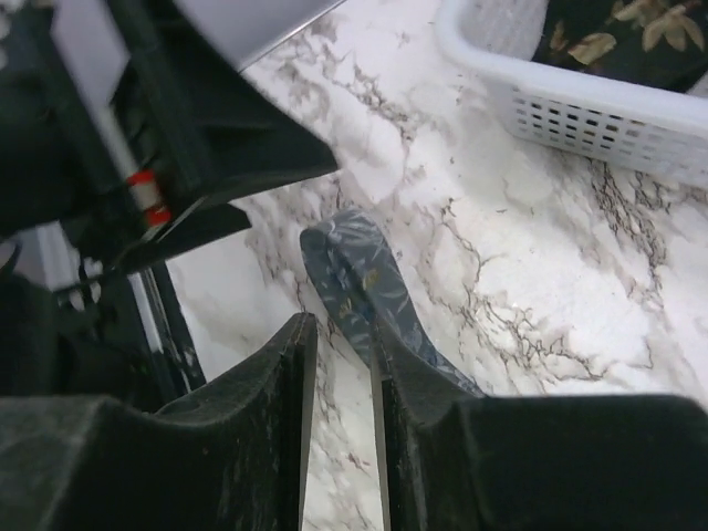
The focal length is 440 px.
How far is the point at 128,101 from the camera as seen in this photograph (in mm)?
149

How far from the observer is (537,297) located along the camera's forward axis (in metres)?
0.270

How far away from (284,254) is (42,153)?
19.6cm

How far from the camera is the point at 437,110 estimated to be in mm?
341

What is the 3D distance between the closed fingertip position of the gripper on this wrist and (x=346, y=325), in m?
0.144

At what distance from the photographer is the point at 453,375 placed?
267 mm

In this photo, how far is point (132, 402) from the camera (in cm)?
30.4

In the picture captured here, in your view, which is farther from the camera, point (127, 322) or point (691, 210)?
point (127, 322)

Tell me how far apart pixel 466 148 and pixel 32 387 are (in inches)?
12.06

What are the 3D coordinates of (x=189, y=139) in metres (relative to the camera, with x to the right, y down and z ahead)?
(-0.053, -0.041, 0.137)

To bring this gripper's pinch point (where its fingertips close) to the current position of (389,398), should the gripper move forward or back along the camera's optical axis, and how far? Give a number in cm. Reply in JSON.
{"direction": "back", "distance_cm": 7.0}

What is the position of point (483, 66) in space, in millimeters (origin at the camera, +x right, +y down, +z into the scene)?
(63, -100, 214)

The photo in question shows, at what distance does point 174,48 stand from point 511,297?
0.739 feet

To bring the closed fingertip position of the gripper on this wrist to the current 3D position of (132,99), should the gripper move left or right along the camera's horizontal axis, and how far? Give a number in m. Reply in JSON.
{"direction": "left", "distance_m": 0.071}

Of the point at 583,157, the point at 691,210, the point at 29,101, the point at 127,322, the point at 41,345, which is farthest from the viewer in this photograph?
the point at 127,322

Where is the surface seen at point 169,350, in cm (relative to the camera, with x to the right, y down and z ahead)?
(-14.5, 6.3, 33.3)

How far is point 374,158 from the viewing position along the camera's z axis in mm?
342

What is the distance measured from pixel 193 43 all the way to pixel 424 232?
0.192 meters

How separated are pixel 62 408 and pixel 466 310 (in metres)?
0.264

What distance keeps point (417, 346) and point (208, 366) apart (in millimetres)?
157

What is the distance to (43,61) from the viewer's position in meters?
0.144

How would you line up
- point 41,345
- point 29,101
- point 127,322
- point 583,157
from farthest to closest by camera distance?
point 127,322, point 583,157, point 41,345, point 29,101

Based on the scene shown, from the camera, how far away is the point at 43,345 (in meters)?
0.233

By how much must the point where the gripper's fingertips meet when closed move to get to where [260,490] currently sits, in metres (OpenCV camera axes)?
(-0.011, 0.019, -0.075)

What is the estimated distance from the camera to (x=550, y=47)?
12.11 inches

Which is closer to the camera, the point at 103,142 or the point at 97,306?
the point at 103,142

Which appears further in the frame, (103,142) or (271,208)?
(271,208)
